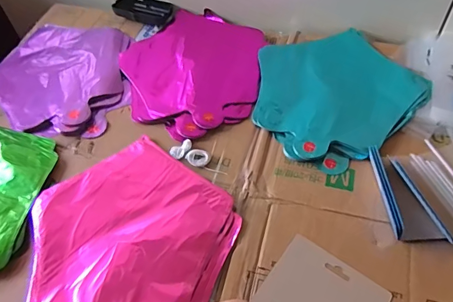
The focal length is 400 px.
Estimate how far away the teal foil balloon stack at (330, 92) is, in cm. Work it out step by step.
Edges: (256, 100), (428, 100)
Actual span: about 24.8 cm
Apparent span = 428 - 256 = 172 px
Distance from the camera = focal length * actual span / apparent span = 400 * 24.8 / 172 = 57.7 cm
